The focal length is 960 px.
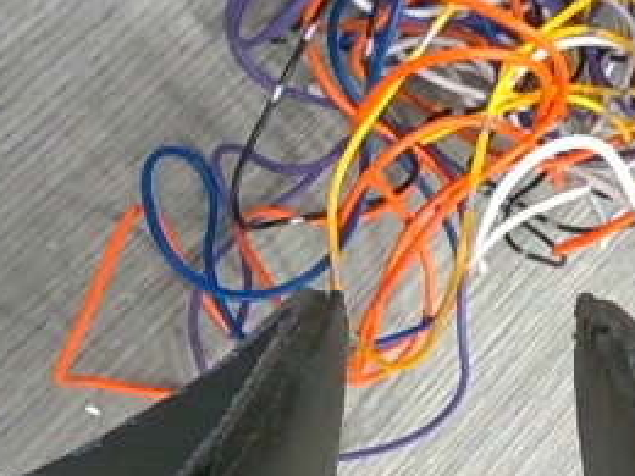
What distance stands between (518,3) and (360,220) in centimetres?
6.3

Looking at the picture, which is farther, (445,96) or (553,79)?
(445,96)

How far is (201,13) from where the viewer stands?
196 mm

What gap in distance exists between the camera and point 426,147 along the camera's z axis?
199 mm

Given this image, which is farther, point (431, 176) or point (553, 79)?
point (431, 176)

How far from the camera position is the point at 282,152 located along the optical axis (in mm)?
209

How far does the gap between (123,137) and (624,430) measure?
131 millimetres

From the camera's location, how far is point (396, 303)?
0.748ft

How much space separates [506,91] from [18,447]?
11.9 cm

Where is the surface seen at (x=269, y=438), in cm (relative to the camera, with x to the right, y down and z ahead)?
(-0.4, 1.9, 9.3)

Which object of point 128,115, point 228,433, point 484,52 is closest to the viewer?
point 228,433

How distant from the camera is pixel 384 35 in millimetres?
171

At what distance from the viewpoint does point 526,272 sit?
0.240m

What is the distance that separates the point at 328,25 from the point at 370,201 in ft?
0.156

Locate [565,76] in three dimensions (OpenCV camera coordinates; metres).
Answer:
(0.047, -0.031, 0.178)

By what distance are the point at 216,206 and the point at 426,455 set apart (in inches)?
3.38

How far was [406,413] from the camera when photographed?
0.776 ft

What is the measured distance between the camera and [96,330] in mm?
204

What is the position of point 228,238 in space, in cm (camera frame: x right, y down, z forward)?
(-1.8, 0.0, 21.0)

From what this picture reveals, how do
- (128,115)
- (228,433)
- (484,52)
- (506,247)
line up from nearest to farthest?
1. (228,433)
2. (484,52)
3. (128,115)
4. (506,247)

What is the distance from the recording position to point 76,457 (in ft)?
0.299

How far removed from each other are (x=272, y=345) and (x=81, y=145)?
0.291 feet

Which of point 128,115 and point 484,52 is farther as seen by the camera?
point 128,115
